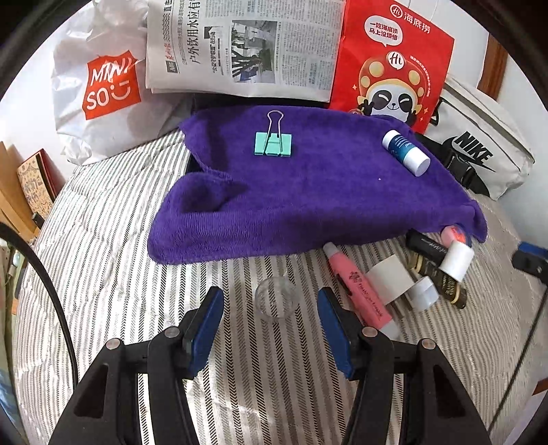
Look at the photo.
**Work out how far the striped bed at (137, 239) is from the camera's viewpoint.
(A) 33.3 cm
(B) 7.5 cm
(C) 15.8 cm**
(C)

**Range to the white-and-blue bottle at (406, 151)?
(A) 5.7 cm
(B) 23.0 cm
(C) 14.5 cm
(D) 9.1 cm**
(B)

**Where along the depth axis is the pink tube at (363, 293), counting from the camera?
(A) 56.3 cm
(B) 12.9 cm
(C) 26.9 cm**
(B)

